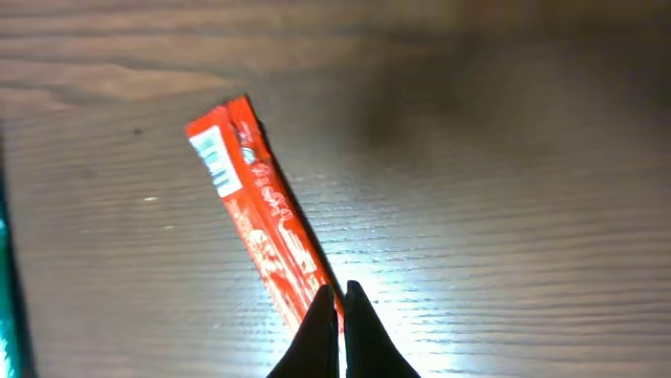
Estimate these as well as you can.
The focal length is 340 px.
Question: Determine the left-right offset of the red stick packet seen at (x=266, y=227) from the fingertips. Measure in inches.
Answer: left by 1.3

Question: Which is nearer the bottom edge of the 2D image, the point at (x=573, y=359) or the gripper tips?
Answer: the point at (x=573, y=359)

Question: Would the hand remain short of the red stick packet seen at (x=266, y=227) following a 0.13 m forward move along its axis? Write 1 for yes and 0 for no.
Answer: 0

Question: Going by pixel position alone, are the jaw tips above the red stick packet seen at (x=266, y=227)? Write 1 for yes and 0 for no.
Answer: 0

